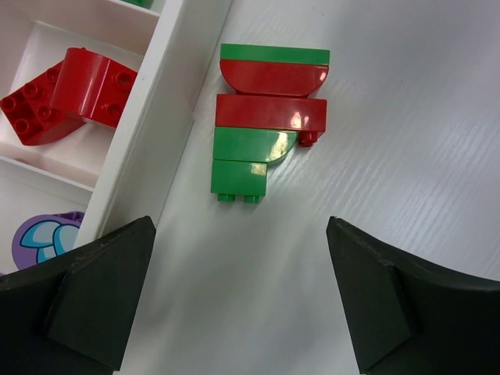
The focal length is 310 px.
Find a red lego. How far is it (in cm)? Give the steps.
Pixel: (301, 115)
Edge pixels: (216, 117), (325, 123)
Span in the image = √((325 − 216)² + (123 − 117)²) = 109 px
Actual span ≈ 6.3 cm
Distance = focal length × actual span / span in the image = 310 × 6.3 / 109 = 17.9 cm
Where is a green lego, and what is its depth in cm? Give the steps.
Pixel: (247, 52)
Edge pixels: (220, 50), (328, 57)
Span in the image = √((328 − 220)² + (57 − 50)²) = 108 px
Actual span ≈ 6.3 cm
Distance = focal length × actual span / span in the image = 310 × 6.3 / 108 = 18.1 cm
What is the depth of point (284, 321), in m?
0.199
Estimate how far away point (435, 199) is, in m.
0.199
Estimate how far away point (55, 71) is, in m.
0.182
